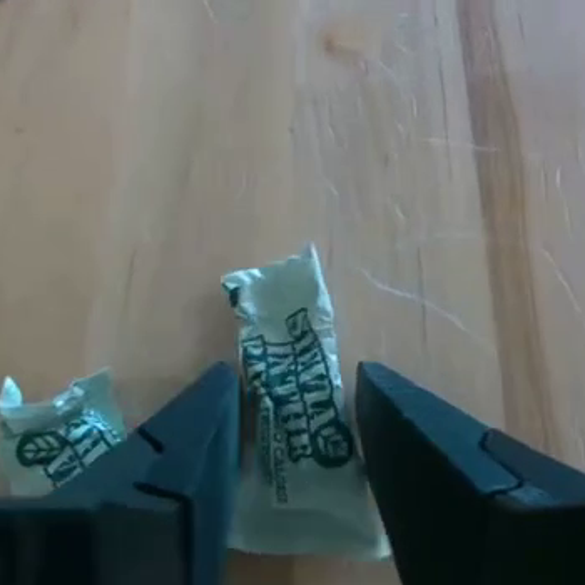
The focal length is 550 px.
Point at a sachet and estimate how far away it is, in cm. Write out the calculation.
Position in the image: (295, 361)
Opposite edges: (244, 268), (310, 553)
Size in pixels = sqrt((310 - 244)^2 + (553 - 268)^2) = 293 px
True size ≈ 5.5 cm
Depth = focal length * true size / size in pixels = 550 * 5.5 / 293 = 10.3 cm
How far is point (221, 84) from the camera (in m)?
0.134
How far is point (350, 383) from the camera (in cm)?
11.2
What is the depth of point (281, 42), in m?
0.139
